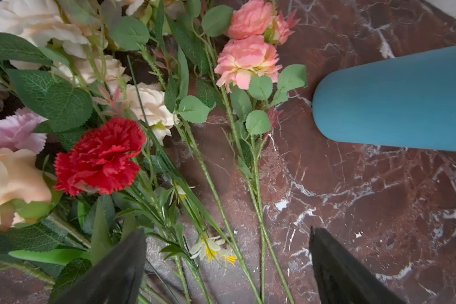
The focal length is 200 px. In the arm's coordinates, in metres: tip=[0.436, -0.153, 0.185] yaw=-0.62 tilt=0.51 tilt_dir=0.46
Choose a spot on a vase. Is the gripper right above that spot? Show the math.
Vase: at (418, 96)
Going straight down, the gripper lands at: (195, 166)
Offset right in the picture ≈ 0.176 m
Offset up in the picture ≈ 0.073 m
Picture right, in the arm's axes = (cos(yaw), sin(yaw)) = (cos(-0.62), sin(-0.62)) = (0.814, -0.581)
Picture up, in the arm's axes = (-sin(yaw), cos(yaw)) = (0.581, 0.814)
Move = offset right * picture right + offset up * picture up = 0.176 * (0.814, -0.581) + 0.073 * (0.581, 0.814) = (0.186, -0.043) m
Target = tip + move = (0.436, -0.153) + (0.186, -0.043) = (0.622, -0.196) m
Distance to move = sqrt(0.186^2 + (-0.043)^2) = 0.191 m
Lined up (within 0.02 m)? 0.191 >= 0.02, so no
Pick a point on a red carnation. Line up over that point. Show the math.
Red carnation: at (101, 157)
Going straight down, the gripper lands at: (195, 166)
Offset right in the picture ≈ -0.078 m
Offset up in the picture ≈ 0.029 m
Picture right, in the arm's axes = (cos(yaw), sin(yaw)) = (cos(-0.62), sin(-0.62)) = (0.814, -0.581)
Picture up, in the arm's axes = (-sin(yaw), cos(yaw)) = (0.581, 0.814)
Move = offset right * picture right + offset up * picture up = -0.078 * (0.814, -0.581) + 0.029 * (0.581, 0.814) = (-0.047, 0.069) m
Target = tip + move = (0.436, -0.153) + (-0.047, 0.069) = (0.389, -0.084) m
Distance to move = sqrt((-0.047)^2 + 0.069^2) = 0.083 m
Lined up to begin with (within 0.02 m)? 0.083 >= 0.02, so no
